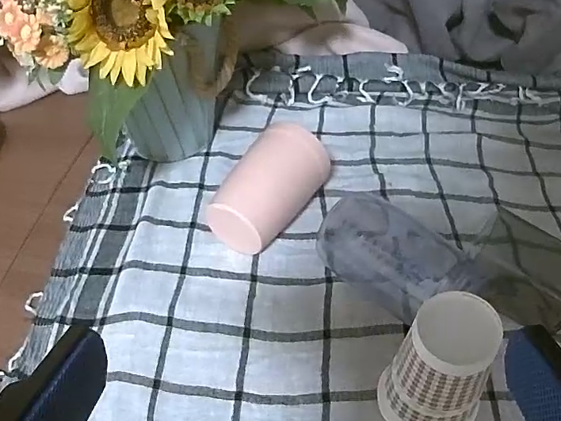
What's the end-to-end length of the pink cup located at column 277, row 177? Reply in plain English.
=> Around 119 mm long.
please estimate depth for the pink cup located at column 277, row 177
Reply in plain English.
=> Approximately 402 mm.
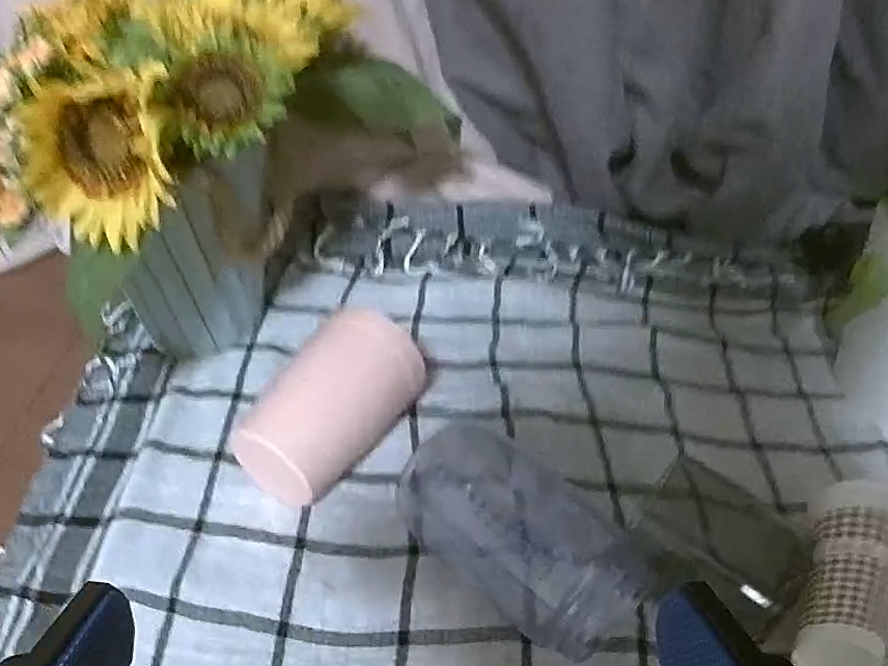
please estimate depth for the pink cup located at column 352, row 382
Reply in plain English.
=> Approximately 348 mm.
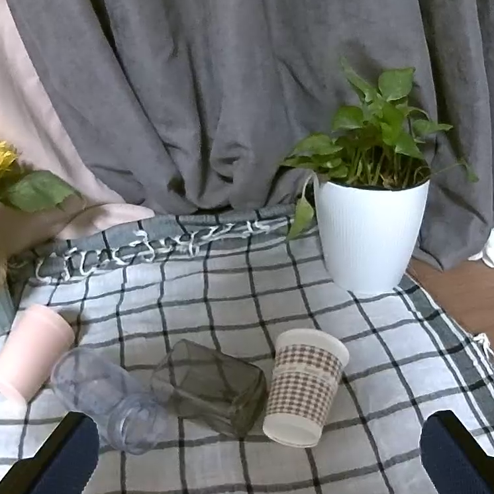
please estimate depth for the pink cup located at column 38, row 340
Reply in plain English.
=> Approximately 415 mm.
